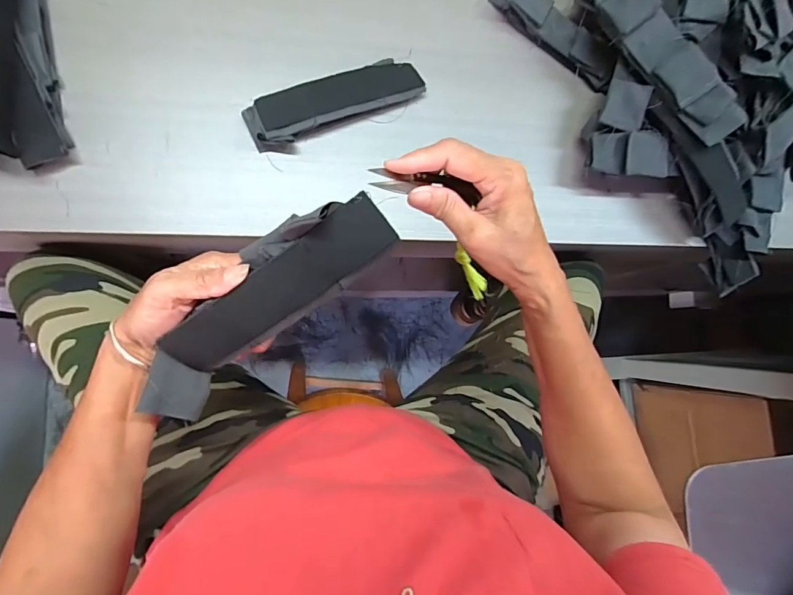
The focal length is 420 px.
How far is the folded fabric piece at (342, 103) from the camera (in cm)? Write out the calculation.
Endpoints: (248, 130), (415, 68)
True size ≈ 19.1 cm
Size in pixels = √((415 − 248)² + (130 − 68)²) = 178 px
Distance from the camera = focal length × true size ÷ size in pixels = 420 × 19.1 ÷ 178 = 45.1 cm
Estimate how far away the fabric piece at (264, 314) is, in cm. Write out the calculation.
Endpoints: (137, 409), (373, 203)
True size ≈ 21.5 cm
Size in pixels = √((373 − 137)² + (409 − 203)²) = 313 px
Distance from the camera = focal length × true size ÷ size in pixels = 420 × 21.5 ÷ 313 = 28.8 cm
